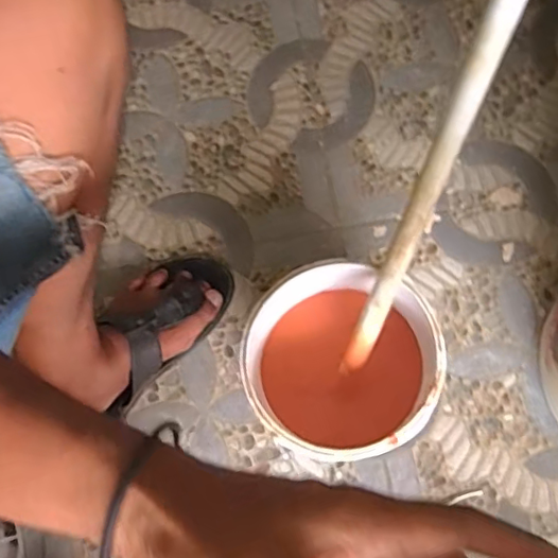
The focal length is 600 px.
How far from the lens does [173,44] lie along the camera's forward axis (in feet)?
2.813

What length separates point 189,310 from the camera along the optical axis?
2.301 ft

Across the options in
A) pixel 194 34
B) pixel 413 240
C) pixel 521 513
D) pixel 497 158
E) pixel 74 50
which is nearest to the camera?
pixel 74 50

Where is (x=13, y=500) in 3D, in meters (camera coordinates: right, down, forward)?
(-0.114, 0.095, 0.269)

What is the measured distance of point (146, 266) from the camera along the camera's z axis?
776 mm

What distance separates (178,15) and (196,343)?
18.79 inches

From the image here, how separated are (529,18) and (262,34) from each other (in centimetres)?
37.9

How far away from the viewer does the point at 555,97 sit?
2.623 ft

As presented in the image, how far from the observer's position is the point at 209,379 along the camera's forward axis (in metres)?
0.735

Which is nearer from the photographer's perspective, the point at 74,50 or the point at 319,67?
the point at 74,50

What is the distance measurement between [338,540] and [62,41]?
304mm

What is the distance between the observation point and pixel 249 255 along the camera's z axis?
2.533 ft

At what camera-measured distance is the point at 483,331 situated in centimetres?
71.8

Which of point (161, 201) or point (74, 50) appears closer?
point (74, 50)

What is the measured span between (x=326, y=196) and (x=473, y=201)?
19.1 cm

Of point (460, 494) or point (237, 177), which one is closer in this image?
point (460, 494)

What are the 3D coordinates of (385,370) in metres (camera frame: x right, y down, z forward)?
(0.113, 0.096, 0.623)

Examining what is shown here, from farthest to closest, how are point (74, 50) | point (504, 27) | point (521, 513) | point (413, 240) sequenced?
point (521, 513), point (413, 240), point (504, 27), point (74, 50)

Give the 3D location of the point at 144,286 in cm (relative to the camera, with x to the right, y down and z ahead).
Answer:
(-16.1, 0.9, 74.1)

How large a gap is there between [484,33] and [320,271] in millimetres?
255

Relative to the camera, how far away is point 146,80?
845 millimetres

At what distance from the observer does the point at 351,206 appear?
77.6cm

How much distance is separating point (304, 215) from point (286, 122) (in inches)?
5.36
